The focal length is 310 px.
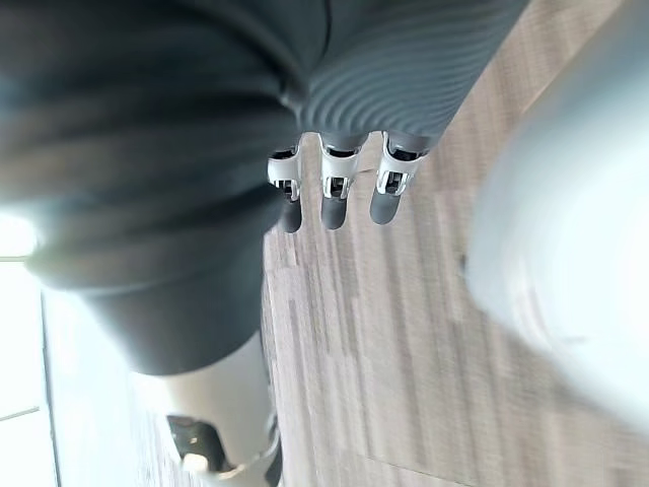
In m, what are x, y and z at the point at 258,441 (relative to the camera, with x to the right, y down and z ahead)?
(-0.013, 0.042, 0.070)

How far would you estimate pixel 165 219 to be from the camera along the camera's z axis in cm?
4.6

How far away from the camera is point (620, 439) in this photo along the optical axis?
1.410 ft

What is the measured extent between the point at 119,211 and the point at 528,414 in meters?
0.652

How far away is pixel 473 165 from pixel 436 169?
63 mm

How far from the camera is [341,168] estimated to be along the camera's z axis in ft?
0.489

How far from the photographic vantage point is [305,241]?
0.803 meters

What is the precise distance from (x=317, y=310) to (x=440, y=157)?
0.452 meters

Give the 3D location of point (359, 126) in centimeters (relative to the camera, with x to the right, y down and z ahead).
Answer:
(1.2, -3.6, 8.4)

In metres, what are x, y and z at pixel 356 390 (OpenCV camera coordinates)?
(0.093, 0.316, 0.725)

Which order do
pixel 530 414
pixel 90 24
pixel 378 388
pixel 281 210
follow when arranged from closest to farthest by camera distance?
1. pixel 90 24
2. pixel 281 210
3. pixel 530 414
4. pixel 378 388

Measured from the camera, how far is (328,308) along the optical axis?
767 mm

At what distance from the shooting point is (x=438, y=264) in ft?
1.924

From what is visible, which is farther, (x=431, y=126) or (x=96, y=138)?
(x=431, y=126)

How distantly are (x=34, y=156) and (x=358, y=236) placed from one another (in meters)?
0.677

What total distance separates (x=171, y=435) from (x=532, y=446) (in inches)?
25.37

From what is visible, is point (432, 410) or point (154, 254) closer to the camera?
point (154, 254)

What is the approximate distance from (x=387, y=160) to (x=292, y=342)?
0.759 meters

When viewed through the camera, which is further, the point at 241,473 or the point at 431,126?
the point at 431,126

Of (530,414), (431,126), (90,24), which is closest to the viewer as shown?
(90,24)

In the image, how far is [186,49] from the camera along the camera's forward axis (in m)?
0.038

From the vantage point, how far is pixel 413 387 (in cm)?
63.3

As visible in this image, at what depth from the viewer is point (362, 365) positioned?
0.712 m
